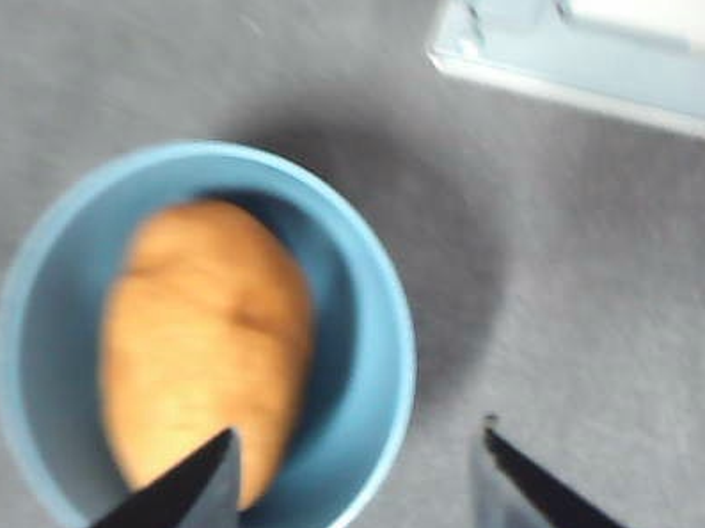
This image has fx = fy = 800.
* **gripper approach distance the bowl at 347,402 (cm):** 11.0
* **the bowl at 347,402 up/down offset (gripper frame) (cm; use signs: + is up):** -5.3
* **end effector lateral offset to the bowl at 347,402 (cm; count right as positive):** -0.5
